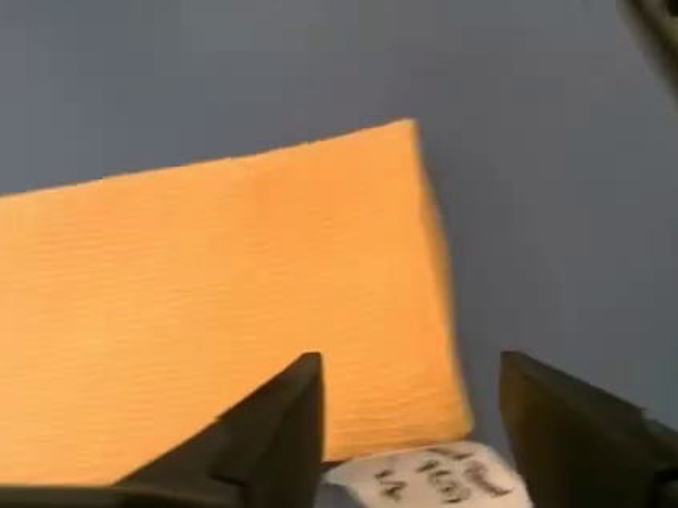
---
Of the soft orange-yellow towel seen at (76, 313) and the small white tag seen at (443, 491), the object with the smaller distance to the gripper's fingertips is the small white tag.
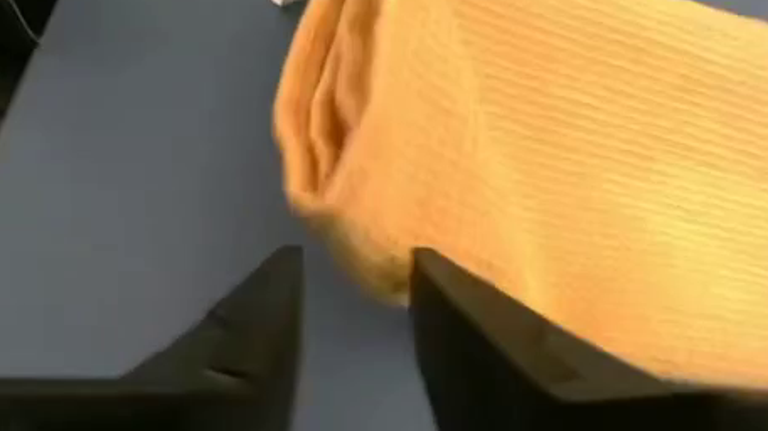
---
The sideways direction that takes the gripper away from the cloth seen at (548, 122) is left.
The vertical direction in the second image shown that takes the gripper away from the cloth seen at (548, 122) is down.
